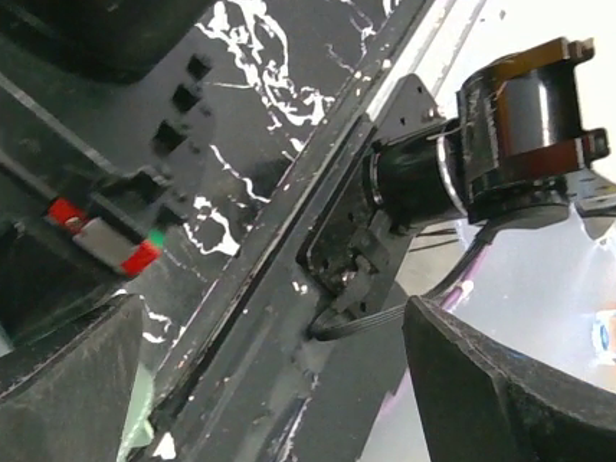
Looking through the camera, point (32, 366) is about 3.5 inches away.
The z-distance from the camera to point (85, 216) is 3.6 inches.
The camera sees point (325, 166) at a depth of 14.2 inches.
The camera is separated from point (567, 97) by 10.8 inches.
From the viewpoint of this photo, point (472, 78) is 12.1 inches away.
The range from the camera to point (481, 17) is 21.6 inches.
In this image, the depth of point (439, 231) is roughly 17.4 inches.
